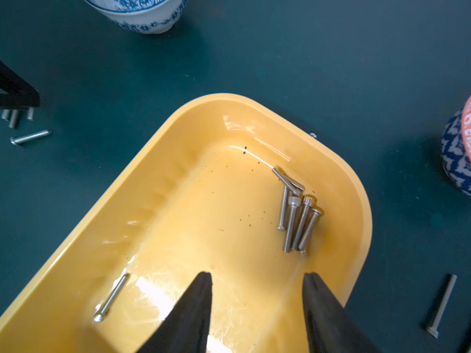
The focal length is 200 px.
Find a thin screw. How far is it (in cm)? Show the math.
Location: (432, 329)
Endpoints: (431, 334), (448, 280)
Size in the image = sqrt((448 - 431)^2 + (334 - 280)^2) = 57 px
Actual size ≈ 4.8 cm
Distance from the camera = focal length * actual size / size in the image = 200 * 4.8 / 57 = 16.8 cm
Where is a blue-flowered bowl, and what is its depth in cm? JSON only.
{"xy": [457, 167], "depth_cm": 17.4}
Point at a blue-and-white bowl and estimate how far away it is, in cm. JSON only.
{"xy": [144, 16], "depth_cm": 20.9}
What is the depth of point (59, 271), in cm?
13.0
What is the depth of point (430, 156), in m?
0.22
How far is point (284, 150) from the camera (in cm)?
17.8
